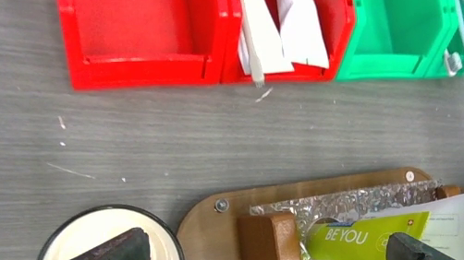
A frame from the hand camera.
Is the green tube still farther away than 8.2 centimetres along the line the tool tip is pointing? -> No
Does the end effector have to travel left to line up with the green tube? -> No
